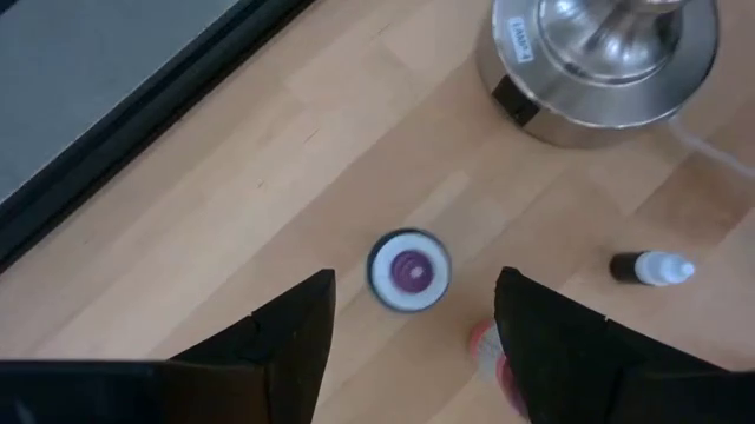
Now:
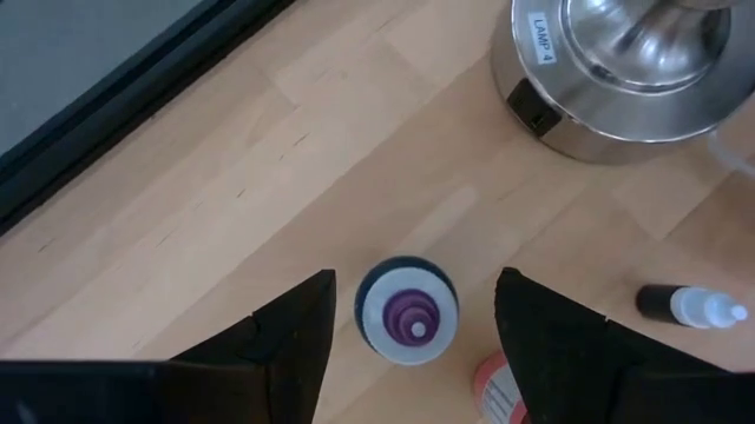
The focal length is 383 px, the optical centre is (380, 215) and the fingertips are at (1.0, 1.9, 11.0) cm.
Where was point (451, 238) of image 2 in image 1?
[447, 216]
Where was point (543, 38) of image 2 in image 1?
[521, 39]
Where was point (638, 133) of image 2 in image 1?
[609, 120]
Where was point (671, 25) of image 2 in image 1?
[630, 26]
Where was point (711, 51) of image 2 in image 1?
[667, 45]
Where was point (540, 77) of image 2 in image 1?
[520, 74]
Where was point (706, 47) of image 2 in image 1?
[662, 42]
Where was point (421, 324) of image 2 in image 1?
[417, 268]
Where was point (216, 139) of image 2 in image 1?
[236, 138]
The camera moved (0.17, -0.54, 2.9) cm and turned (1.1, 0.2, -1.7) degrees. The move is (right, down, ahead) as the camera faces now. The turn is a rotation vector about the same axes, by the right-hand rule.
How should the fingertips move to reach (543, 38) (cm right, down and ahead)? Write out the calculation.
Match in image 1: (521, 39)
Lens distortion: small
Without the rotation = (521, 39) rotated by (-1.1, -0.2, 1.7) degrees = (523, 52)
Shift in x = 523 - 543 = -20 px
Pixels from centre = 523 - 380 = 143 px
Depth = (focal length * move right - pixels from centre * move ahead) / shift = (383 * 0.17 - 143 * 2.9) / (-20) = (65.11 - 414.7) / (-20) = -349.59 / (-20) = 17.5 cm
Right of the camera = (x - centre x) * depth / focal length = (543 - 380) * 17.5 / 383 = 7.4 cm
Down from the camera = (y - centre y) * depth / focal length = (38 - 215) * 17.5 / 383 = -8.1 cm
From the fingertips = (right, down, depth) - fingertips = (7.4, -8.1, 17.5) - (1.0, 1.9, 11.0) = (6.4, -10.0, 6.5) cm
Between the fingers? no
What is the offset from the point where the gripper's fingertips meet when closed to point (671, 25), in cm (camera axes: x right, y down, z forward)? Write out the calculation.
Match in image 1: (630, 26)
Lens distortion: small
Without the rotation = (630, 26) rotated by (-1.1, -0.2, 1.7) degrees = (631, 43)
Shift in x = 631 - 671 = -40 px
Pixels from centre = 631 - 380 = 251 px
Depth = (focal length * move right - pixels from centre * move ahead) / shift = (383 * 0.17 - 251 * 2.9) / (-40) = (65.11 - 727.9) / (-40) = -662.79 / (-40) = 16.6 cm
Right of the camera: about 12.8 cm
Down from the camera: about -8.4 cm
From the fingertips = (right, down, depth) - fingertips = (12.8, -8.4, 16.6) - (1.0, 1.9, 11.0) = (11.8, -10.3, 5.6) cm
Between the fingers? no
